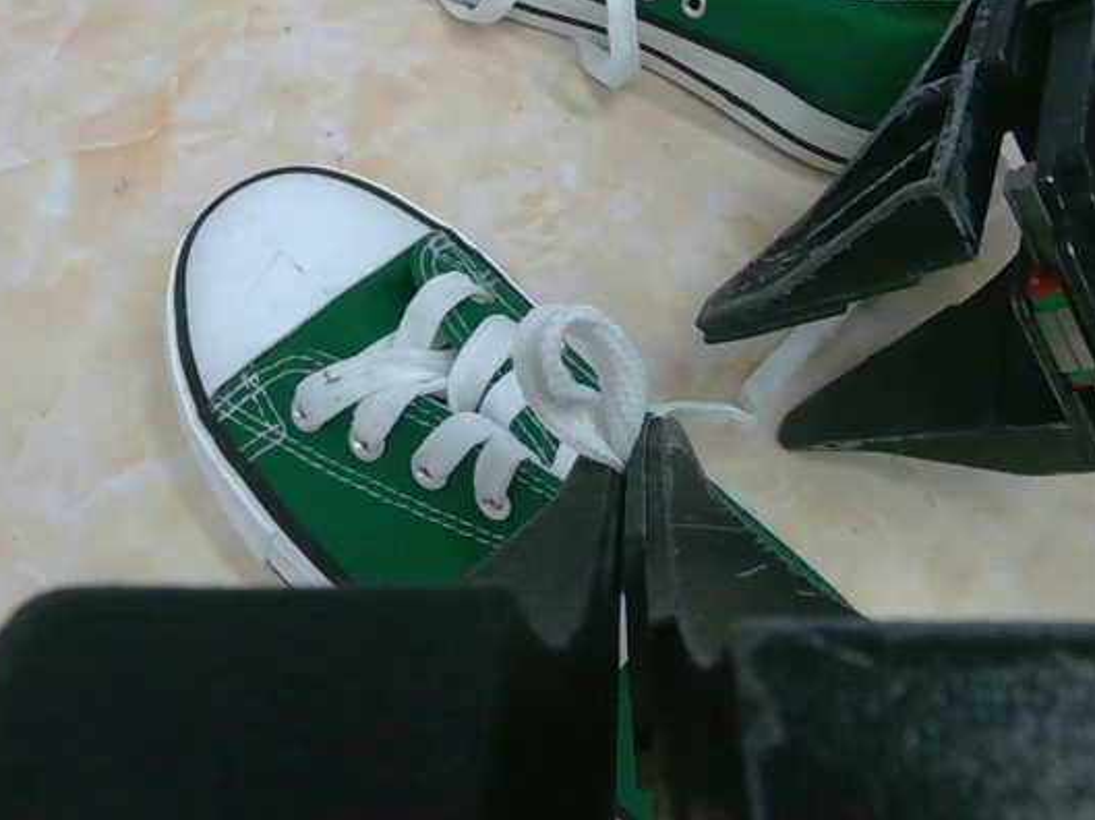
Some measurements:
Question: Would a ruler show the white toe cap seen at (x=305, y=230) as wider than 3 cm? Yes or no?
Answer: Yes.

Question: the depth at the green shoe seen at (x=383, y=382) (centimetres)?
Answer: ~20 cm.

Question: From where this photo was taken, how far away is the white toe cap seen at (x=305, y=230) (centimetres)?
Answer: ~23 cm.

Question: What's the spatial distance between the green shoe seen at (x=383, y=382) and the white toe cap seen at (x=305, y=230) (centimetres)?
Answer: ~6 cm.

